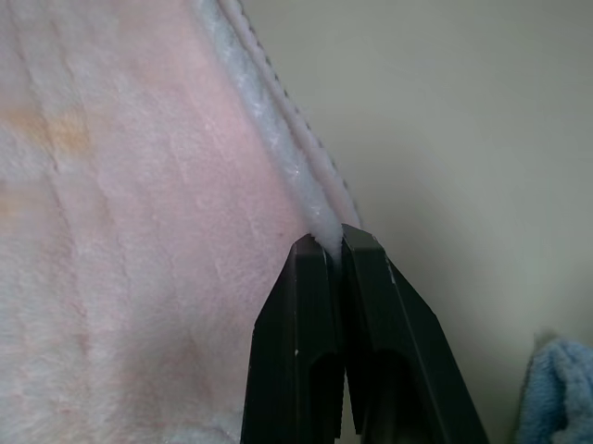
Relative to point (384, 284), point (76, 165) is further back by 4.9 cm.
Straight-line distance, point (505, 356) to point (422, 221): 6.3 cm.
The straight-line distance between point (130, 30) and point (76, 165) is 6.4 cm.
